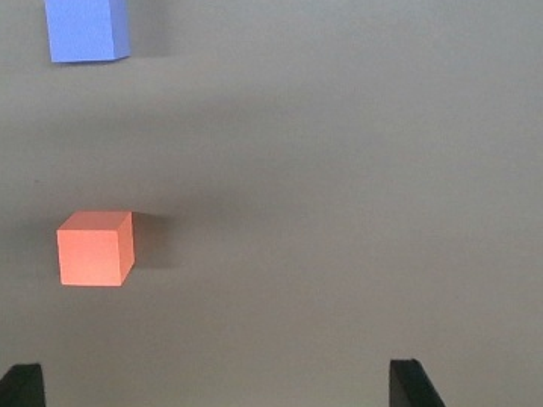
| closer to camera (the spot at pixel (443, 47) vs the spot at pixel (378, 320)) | the spot at pixel (443, 47) |
